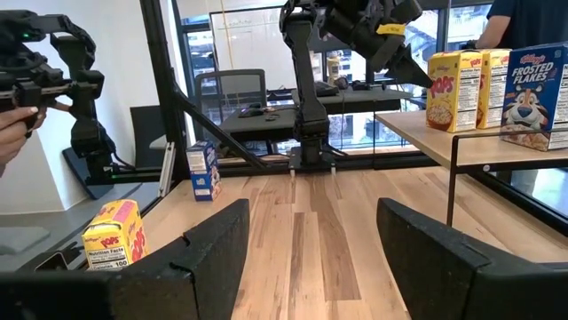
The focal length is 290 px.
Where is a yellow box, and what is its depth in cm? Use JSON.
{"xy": [495, 57], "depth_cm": 44.6}
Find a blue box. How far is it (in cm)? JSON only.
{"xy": [201, 154], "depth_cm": 61.6}
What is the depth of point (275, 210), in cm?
58.6
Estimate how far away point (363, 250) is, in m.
0.437
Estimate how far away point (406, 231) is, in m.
0.083
